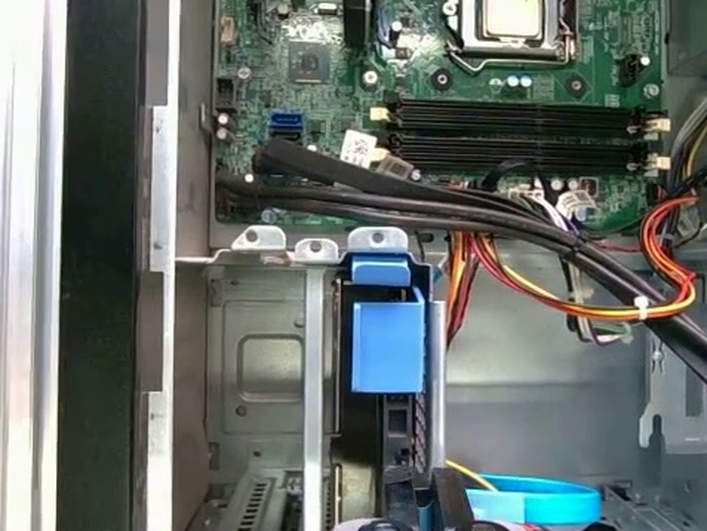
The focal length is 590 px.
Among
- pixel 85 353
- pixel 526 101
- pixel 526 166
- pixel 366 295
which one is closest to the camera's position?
pixel 85 353

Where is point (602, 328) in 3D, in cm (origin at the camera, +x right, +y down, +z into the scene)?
(12.6, 3.2, 28.9)

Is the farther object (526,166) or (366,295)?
(526,166)

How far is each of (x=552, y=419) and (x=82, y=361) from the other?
0.26 metres

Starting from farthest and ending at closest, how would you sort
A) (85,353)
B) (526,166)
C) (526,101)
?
(526,101)
(526,166)
(85,353)

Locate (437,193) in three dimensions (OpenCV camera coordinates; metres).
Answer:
(0.036, -0.030, 0.245)

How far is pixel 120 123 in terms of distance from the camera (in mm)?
152

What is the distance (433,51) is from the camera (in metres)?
0.31

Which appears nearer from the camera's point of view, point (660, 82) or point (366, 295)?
point (366, 295)

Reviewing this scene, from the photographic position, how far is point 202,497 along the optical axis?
293 mm

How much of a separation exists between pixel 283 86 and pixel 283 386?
0.16 metres

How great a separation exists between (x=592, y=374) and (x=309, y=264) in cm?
22.7

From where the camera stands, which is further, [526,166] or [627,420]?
[627,420]

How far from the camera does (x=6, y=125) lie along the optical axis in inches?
12.74

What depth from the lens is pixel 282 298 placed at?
12.68 inches

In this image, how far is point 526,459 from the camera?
328mm

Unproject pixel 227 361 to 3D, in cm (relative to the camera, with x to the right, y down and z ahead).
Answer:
(-6.7, 5.2, 32.1)

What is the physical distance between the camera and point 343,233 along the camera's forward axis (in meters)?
0.32

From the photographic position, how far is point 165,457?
160mm

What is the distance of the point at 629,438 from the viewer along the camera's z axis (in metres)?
0.33

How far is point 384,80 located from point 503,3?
7.7cm

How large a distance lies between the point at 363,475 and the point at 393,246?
68mm

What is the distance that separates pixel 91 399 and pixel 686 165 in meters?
0.30
